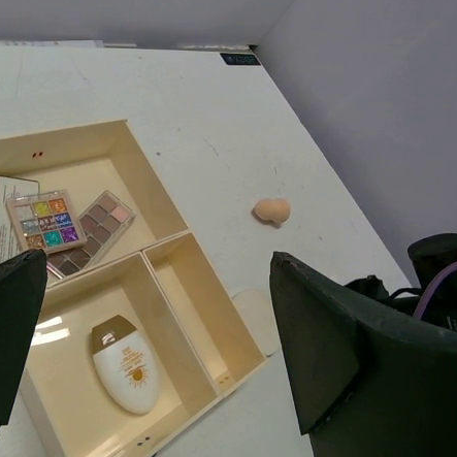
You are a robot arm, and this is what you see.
- Across, is the multicoloured palette at (46,225) bigger than 10 cm? Reply YES or NO.
- NO.
- Distance of the brownish palette at (108,217) from the lens?
- 50.4 cm.
